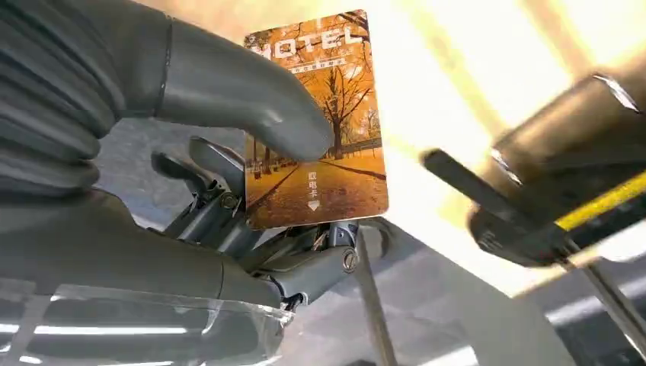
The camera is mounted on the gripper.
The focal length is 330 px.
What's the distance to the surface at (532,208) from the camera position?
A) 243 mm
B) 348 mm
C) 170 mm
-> A) 243 mm
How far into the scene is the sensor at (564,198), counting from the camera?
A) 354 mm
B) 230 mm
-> B) 230 mm
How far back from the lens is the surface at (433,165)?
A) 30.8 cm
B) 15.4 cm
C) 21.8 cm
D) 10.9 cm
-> B) 15.4 cm
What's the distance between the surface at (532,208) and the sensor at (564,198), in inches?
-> 0.8 in
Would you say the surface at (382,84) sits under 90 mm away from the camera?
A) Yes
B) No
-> B) No
